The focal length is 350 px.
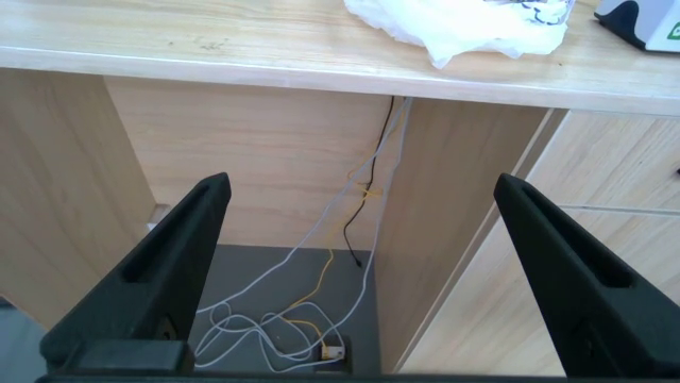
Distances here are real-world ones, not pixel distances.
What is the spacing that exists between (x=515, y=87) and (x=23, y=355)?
1.432m

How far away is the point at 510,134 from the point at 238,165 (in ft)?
2.588

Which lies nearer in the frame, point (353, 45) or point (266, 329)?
point (353, 45)

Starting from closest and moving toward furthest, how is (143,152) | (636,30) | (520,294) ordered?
(636,30) → (520,294) → (143,152)

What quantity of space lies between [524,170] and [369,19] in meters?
0.237

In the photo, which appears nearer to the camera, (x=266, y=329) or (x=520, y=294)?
(x=520, y=294)

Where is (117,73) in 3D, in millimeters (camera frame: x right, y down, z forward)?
(-175, -97, 283)

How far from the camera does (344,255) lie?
1.301 metres

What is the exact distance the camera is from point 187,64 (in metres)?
0.280

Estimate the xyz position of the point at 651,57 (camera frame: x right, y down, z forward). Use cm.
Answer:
(33.5, -14.8, 38.3)

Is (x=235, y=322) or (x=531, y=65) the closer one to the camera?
(x=531, y=65)

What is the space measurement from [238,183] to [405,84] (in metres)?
0.879

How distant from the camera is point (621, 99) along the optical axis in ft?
1.034

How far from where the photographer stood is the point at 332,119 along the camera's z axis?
0.918 m

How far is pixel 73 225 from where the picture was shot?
2.544 feet

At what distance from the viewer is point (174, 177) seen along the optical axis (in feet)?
3.537

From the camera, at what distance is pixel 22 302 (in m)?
0.668

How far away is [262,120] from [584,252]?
0.895 metres

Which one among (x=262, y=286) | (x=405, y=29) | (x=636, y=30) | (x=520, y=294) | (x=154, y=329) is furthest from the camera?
(x=262, y=286)

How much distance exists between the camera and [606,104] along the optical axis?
1.040 feet

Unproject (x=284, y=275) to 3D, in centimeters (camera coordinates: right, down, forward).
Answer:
(-18.9, 27.5, 124.7)

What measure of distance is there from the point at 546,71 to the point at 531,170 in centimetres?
10.2

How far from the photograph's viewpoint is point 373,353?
1100 millimetres
